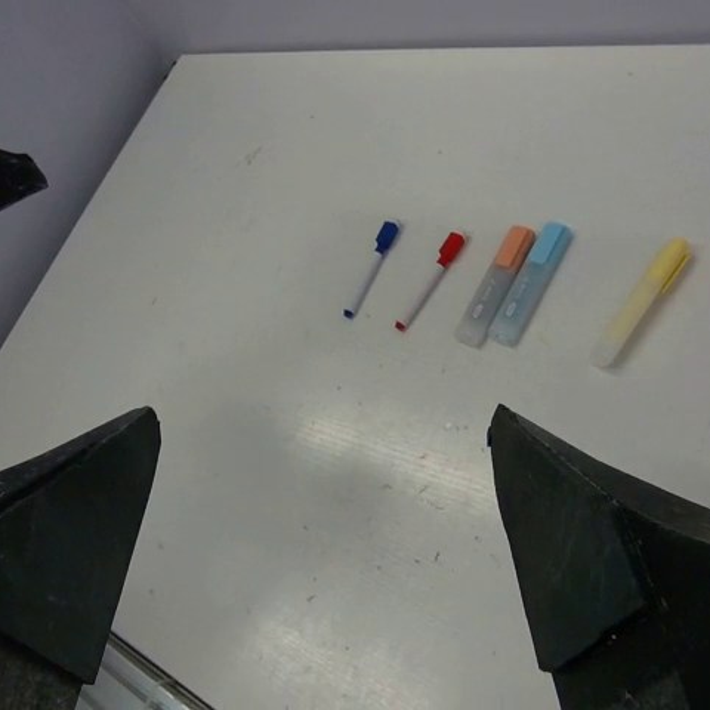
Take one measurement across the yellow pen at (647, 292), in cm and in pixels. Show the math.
Real size ~ 11.9 cm
Edge pixels: (595, 364), (686, 240)
Size in pixels = sqrt((686 - 595)**2 + (364 - 240)**2) = 154 px
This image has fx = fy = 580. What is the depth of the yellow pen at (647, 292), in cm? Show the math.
Depth = focal length * real size / size in pixels = 580 * 11.9 / 154 = 44.8 cm
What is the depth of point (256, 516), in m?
0.52
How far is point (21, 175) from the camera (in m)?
0.30
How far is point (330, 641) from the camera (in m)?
0.45
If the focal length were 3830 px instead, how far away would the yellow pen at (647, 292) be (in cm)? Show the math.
Depth = focal length * real size / size in pixels = 3830 * 11.9 / 154 = 296.0 cm
